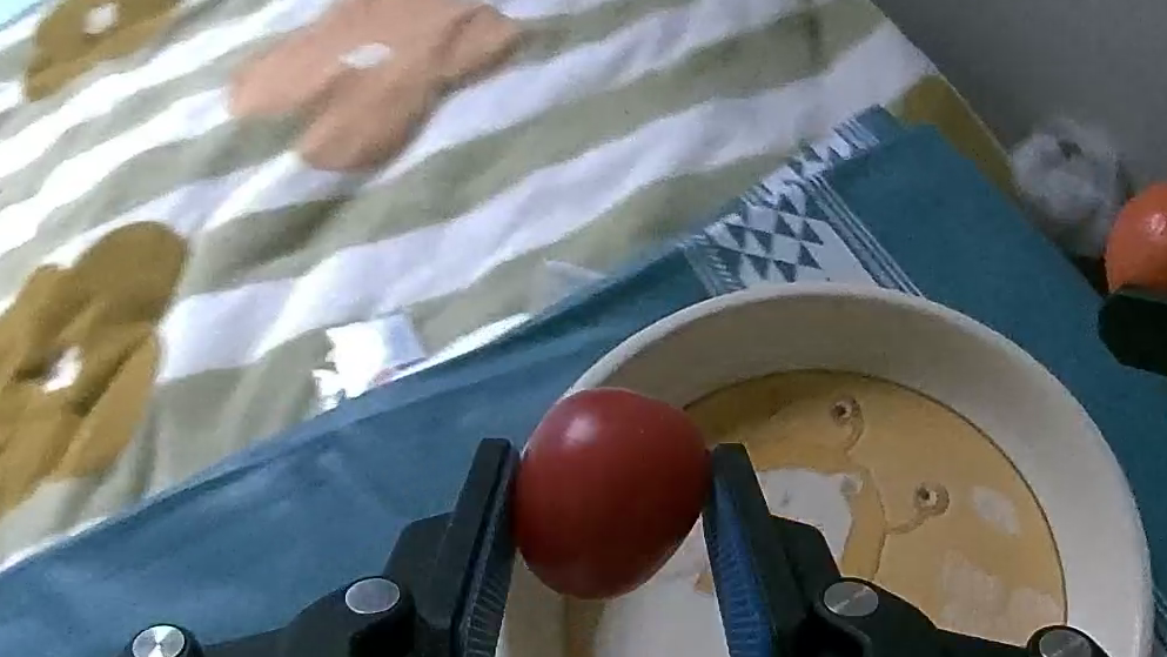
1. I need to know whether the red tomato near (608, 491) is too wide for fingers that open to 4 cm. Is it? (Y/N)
N
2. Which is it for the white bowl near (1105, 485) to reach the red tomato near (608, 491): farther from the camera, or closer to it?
closer
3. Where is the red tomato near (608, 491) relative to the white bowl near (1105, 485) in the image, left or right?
left
